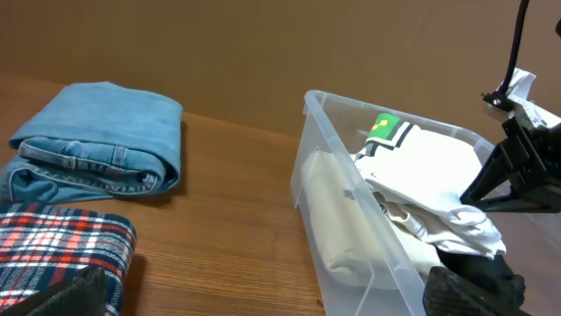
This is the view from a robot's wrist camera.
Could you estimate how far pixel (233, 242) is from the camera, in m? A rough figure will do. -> 0.35 m
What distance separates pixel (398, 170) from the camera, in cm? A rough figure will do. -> 36 cm
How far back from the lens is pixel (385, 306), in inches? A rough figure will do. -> 8 in
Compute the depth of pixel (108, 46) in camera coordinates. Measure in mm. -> 535 mm
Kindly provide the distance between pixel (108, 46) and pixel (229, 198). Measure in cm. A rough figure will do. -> 34 cm
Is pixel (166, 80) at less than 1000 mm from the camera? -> Yes
